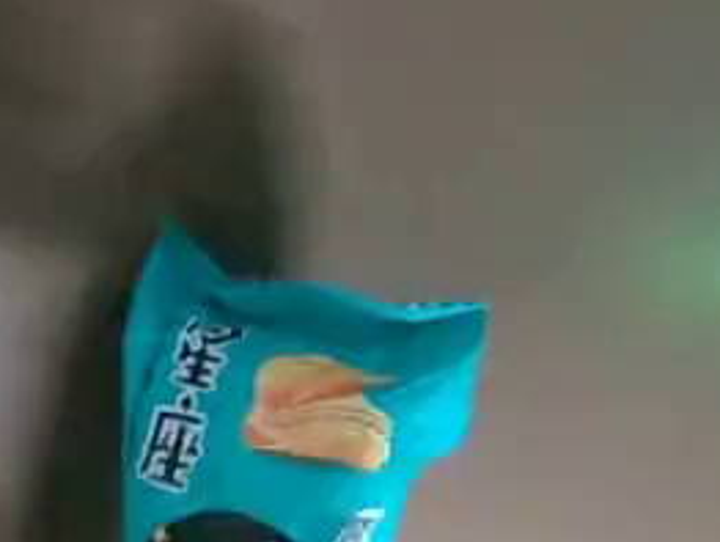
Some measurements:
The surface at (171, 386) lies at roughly 15.4 cm from the camera.
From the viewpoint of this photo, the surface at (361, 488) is 15.0 cm away.
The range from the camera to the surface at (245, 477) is 14.7 cm.
